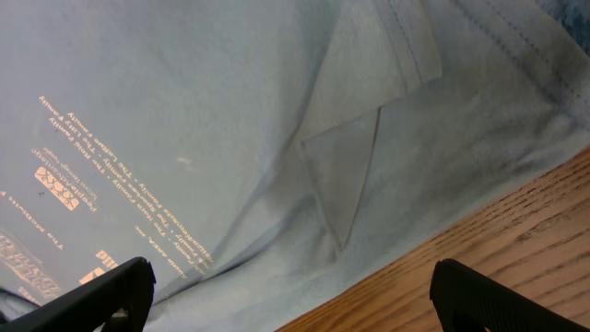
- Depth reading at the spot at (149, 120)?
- 186 mm
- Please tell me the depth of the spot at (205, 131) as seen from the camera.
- 177 mm
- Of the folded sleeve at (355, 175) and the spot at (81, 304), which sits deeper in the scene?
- The folded sleeve at (355, 175)
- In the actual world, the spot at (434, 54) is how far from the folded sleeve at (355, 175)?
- 67 mm
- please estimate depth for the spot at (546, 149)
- 119 mm
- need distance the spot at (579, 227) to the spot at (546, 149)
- 51 mm
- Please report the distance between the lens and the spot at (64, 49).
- 184 mm
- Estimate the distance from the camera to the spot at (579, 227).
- 138 mm
